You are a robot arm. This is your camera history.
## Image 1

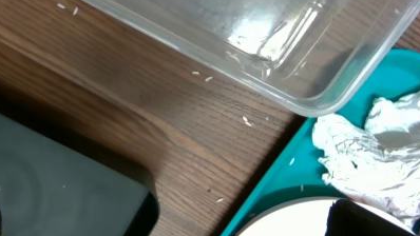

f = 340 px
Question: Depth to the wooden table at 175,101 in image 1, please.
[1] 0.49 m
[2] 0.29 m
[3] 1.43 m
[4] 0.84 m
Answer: 2

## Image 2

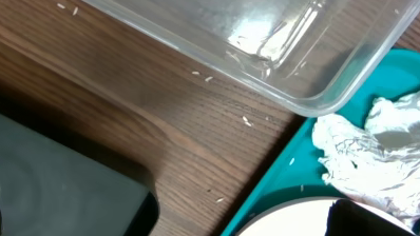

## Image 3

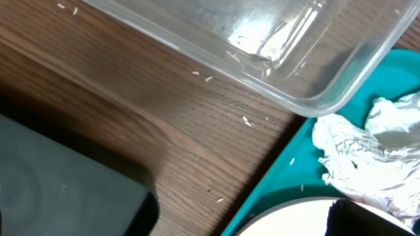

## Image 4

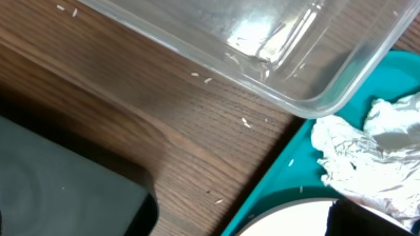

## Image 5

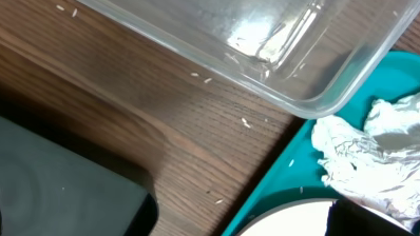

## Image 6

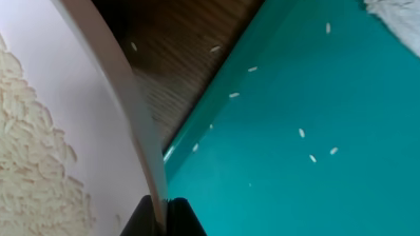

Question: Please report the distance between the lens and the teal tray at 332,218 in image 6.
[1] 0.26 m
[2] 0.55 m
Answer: 1

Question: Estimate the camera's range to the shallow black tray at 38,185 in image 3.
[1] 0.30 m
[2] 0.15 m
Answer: 1

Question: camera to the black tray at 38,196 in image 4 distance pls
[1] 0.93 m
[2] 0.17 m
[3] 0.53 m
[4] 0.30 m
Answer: 4

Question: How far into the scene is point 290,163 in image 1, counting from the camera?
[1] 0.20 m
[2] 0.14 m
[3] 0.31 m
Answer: 3

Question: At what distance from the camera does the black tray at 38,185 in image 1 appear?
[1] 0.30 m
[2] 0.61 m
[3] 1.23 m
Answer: 1

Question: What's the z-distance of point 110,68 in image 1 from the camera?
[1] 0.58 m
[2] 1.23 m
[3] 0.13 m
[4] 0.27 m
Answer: 4

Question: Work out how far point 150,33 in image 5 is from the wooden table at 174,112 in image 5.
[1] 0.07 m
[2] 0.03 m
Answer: 1

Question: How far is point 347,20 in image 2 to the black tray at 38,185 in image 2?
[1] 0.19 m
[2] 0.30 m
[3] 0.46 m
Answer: 2

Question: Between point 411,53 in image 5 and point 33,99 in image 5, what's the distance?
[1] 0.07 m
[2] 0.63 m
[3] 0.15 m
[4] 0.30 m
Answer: 4

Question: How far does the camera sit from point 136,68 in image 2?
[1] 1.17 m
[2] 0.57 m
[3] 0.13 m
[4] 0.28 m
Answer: 4

